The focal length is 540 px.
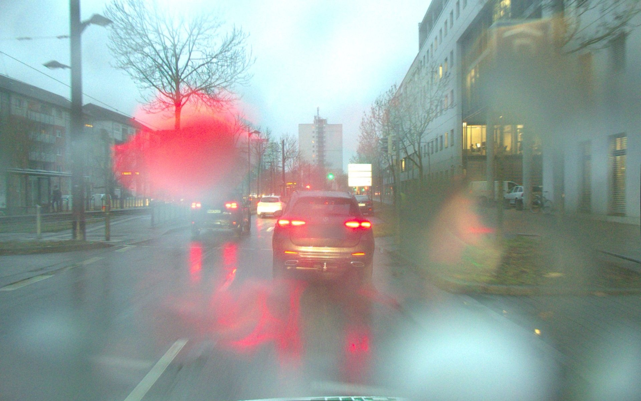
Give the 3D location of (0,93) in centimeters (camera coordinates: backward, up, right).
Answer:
(-6746, 1235, -4076)

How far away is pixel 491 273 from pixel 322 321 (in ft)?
10.6

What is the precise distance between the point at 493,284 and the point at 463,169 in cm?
4132

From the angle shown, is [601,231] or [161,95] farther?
[161,95]

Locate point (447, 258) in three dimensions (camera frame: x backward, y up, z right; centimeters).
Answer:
(-1207, -130, 272)

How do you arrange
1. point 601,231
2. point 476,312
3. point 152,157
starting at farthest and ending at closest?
point 152,157, point 601,231, point 476,312

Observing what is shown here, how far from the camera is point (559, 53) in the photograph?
9.35m

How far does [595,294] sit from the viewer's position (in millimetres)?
8060

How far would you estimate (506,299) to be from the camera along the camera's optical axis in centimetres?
846

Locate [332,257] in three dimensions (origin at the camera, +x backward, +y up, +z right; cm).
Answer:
(-892, -95, 11)

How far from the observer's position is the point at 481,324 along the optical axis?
21.7 feet

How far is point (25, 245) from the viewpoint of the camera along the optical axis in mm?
13886

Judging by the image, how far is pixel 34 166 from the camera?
76461mm

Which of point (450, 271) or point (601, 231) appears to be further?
point (601, 231)

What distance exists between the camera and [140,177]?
1882 inches

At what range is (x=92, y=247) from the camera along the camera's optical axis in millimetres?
14502

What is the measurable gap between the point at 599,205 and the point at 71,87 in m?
19.6

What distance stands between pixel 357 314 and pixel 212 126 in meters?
32.1

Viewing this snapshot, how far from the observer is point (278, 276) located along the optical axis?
347 inches

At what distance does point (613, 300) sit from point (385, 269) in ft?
11.0

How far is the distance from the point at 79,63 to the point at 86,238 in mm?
4720

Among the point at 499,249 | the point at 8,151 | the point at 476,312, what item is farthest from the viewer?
the point at 8,151

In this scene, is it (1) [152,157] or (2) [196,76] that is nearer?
(2) [196,76]
